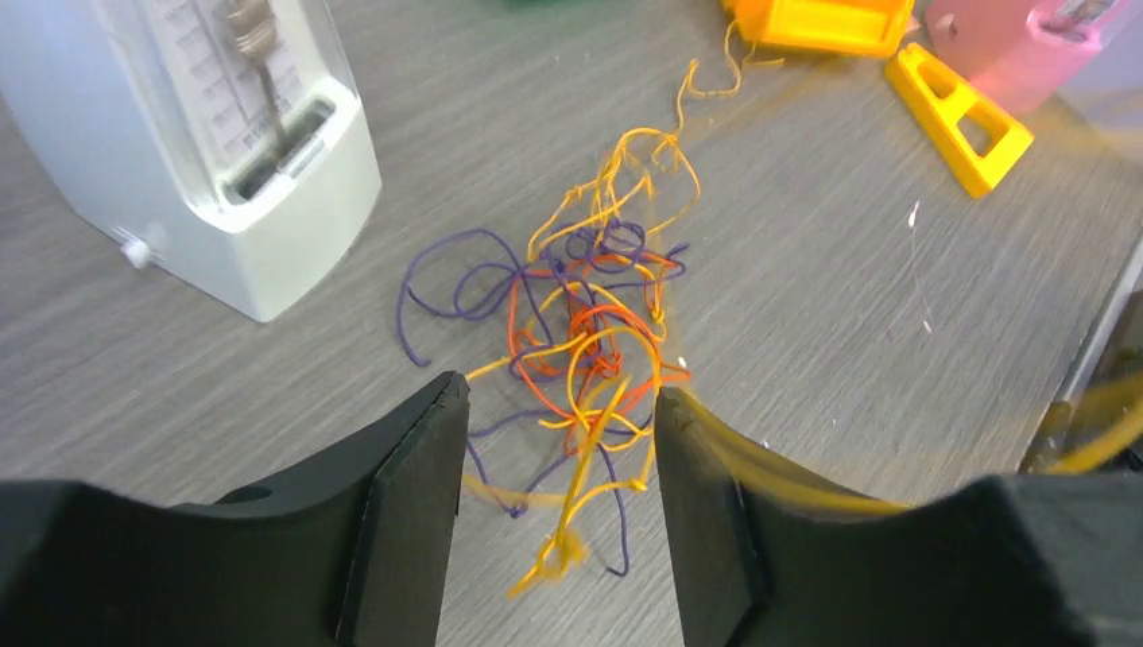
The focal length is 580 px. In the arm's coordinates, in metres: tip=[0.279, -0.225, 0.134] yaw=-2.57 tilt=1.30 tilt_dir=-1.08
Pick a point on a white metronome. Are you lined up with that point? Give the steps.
White metronome: at (183, 101)
Where the gripper would land if it went straight down: (484, 474)
Gap right in the picture ≈ -0.110 m
Gap up in the picture ≈ 0.085 m
Picture right, in the arm's axes = (cos(yaw), sin(yaw)) = (cos(-2.57), sin(-2.57)) = (-0.841, -0.541)
Picture up, in the arm's axes = (-sin(yaw), cos(yaw)) = (0.541, -0.841)
Move = gap right · picture right + gap up · picture up = -0.110 · (-0.841, -0.541) + 0.085 · (0.541, -0.841) = (0.138, -0.012) m
New position = tip + move = (0.279, -0.225) + (0.138, -0.012) = (0.417, -0.237) m
Distance to move = √(0.138² + (-0.012)²) = 0.139 m
Lined up (within 0.02 m)? 0.139 ≥ 0.02, so no
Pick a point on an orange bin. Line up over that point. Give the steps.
Orange bin: at (855, 27)
Where the gripper would land if it went straight down: (484, 474)
Gap right in the picture ≈ 0.239 m
Gap up in the picture ≈ 0.314 m
Picture right, in the arm's axes = (cos(yaw), sin(yaw)) = (cos(-2.57), sin(-2.57)) = (-0.841, -0.541)
Picture up, in the arm's axes = (-sin(yaw), cos(yaw)) = (0.541, -0.841)
Move = gap right · picture right + gap up · picture up = 0.239 · (-0.841, -0.541) + 0.314 · (0.541, -0.841) = (-0.031, -0.393) m
New position = tip + move = (0.279, -0.225) + (-0.031, -0.393) = (0.248, -0.618) m
Distance to move = √((-0.031)² + (-0.393)²) = 0.394 m
Lined up before moving (within 0.02 m)? 0.394 ≥ 0.02, so no
